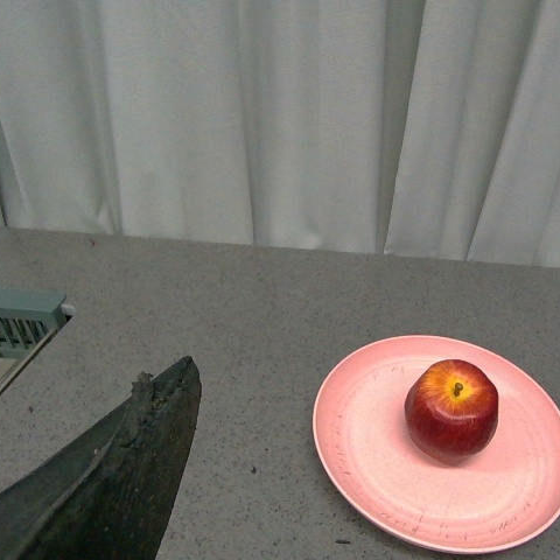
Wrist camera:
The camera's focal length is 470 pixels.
Is the apple slimmer than 8 inches? Answer: Yes
What camera-frame translation would place the plate at x=488, y=504 exactly where the apple at x=452, y=405 is (left/right, up/down, forward/back)? Answer: 1.2 inches left / 3.2 inches up / 0.2 inches back
